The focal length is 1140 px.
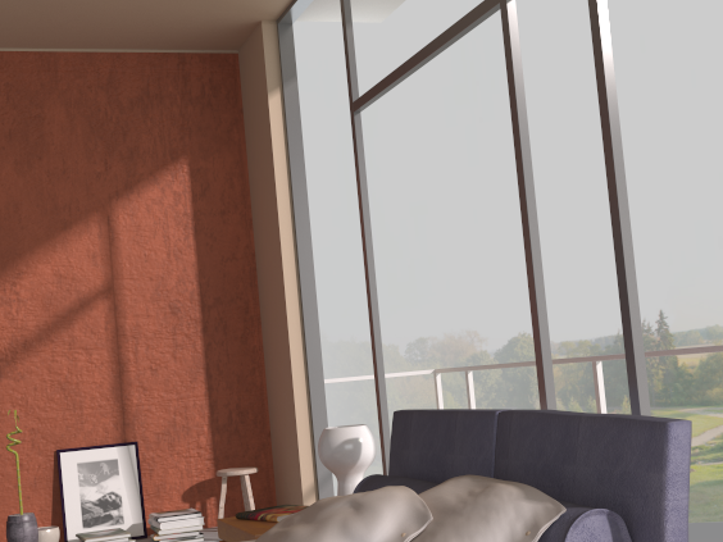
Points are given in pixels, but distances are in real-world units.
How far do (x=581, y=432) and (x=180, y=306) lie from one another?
14.0 feet

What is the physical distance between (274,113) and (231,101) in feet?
2.05

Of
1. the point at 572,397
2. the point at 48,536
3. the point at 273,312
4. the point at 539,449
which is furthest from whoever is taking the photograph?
the point at 572,397

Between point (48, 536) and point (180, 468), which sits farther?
point (180, 468)

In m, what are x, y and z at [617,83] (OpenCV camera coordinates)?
(5.06, -3.70, 22.66)

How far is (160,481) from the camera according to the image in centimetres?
662

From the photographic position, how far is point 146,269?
265 inches

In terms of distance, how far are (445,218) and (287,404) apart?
17.5 metres

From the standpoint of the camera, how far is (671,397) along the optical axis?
21989 millimetres

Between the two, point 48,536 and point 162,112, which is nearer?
point 48,536

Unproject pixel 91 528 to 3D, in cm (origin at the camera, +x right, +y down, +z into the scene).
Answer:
(-152, 145, 637)

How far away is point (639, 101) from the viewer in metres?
22.5

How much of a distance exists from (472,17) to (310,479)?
301 cm

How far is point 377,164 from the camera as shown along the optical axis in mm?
24298

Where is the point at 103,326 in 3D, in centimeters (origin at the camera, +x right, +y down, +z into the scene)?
(-151, 32, 661)

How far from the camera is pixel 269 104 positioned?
21.3 feet

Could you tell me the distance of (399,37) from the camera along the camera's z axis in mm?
24285

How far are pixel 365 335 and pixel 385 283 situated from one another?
1.17 meters

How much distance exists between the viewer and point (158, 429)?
665cm

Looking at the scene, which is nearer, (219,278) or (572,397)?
(219,278)

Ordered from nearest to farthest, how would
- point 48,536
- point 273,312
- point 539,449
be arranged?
1. point 539,449
2. point 48,536
3. point 273,312

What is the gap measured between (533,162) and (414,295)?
3.68 metres

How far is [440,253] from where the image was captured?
934 inches
